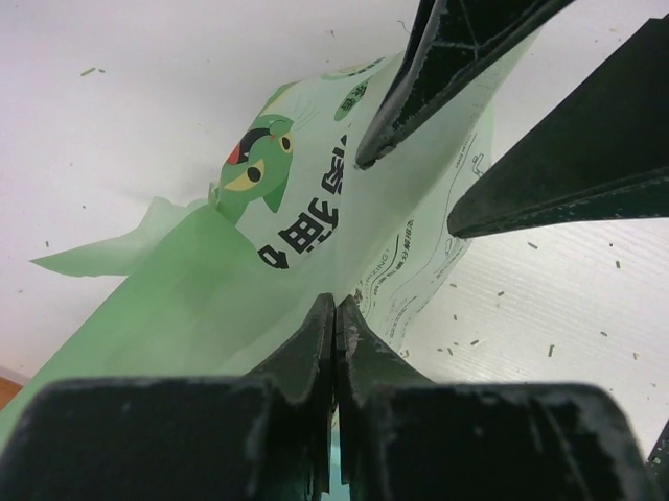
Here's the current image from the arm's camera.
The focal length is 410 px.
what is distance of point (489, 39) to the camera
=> around 6.7 cm
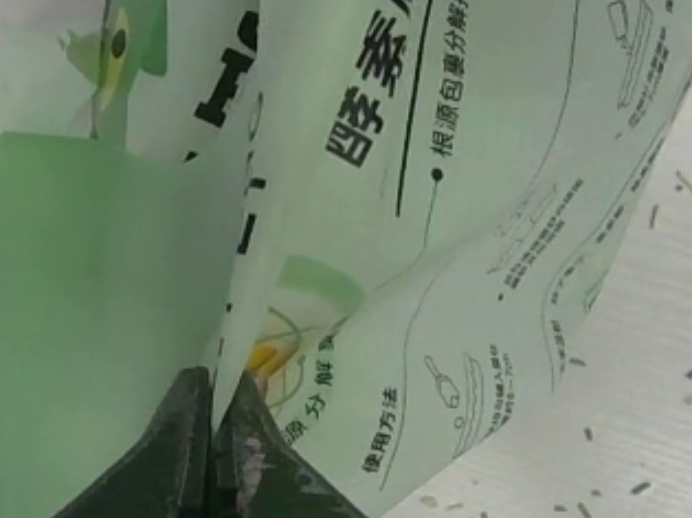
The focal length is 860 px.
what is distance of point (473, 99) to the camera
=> around 16.1 cm
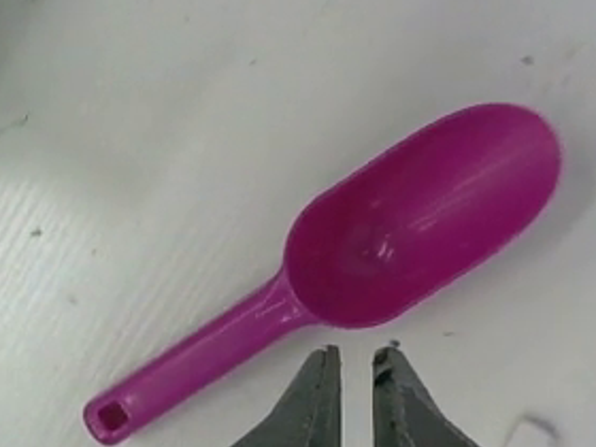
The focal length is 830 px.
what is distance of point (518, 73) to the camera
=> around 37.6 cm
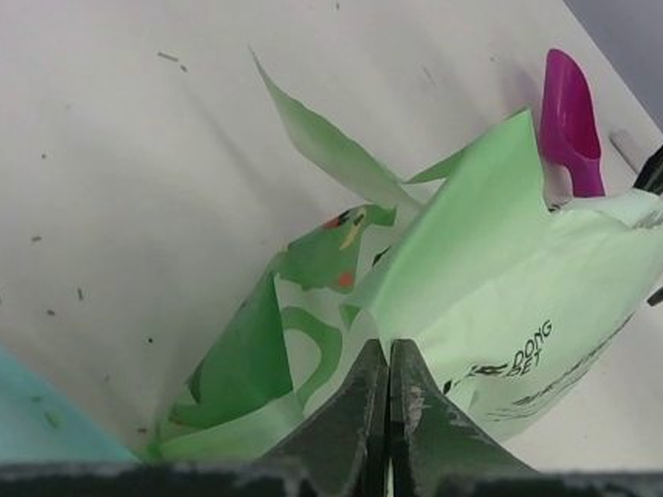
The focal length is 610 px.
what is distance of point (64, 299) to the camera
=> around 37.0 cm
